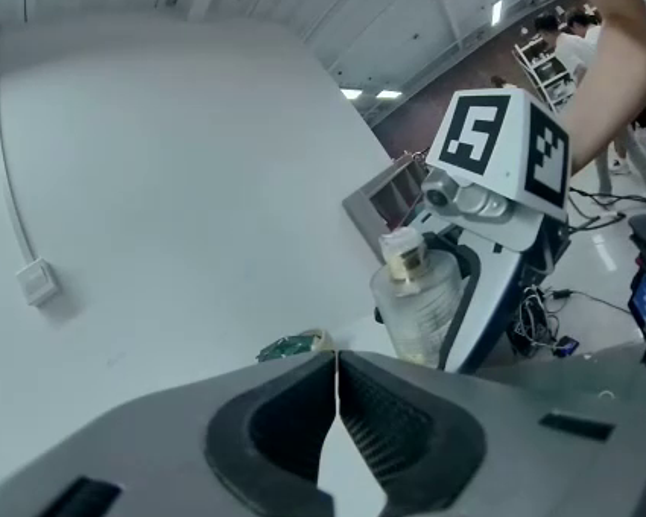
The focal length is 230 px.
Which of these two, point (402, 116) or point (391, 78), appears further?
point (402, 116)

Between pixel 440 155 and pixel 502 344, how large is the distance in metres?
1.420

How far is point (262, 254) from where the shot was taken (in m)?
0.797

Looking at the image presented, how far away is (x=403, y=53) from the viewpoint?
2805mm

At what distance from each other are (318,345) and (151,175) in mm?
719

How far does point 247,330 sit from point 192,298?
0.190 metres

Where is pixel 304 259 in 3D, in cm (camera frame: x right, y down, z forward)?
(-7.2, 0.4, 90.3)

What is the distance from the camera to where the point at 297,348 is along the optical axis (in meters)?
0.505

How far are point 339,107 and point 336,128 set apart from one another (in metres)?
0.293

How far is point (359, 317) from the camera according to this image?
992 mm

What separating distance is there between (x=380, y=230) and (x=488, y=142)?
101.8 centimetres

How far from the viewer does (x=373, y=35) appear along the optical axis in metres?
2.150

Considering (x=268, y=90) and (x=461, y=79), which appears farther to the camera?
(x=461, y=79)

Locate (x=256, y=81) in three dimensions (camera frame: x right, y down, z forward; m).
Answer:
(-0.381, -0.966, 1.025)

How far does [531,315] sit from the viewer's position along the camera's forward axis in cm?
95.2

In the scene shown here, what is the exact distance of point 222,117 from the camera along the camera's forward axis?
83.7cm

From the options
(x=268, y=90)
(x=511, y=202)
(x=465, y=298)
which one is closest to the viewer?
(x=511, y=202)

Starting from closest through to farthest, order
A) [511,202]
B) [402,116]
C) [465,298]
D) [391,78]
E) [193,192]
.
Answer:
[511,202]
[465,298]
[193,192]
[391,78]
[402,116]

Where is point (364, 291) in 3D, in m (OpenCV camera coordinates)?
(0.190, 0.154, 1.056)

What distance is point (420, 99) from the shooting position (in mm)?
4115

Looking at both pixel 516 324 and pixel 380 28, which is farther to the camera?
pixel 380 28

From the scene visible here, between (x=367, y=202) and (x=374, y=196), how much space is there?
0.245ft

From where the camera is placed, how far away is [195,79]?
790 mm
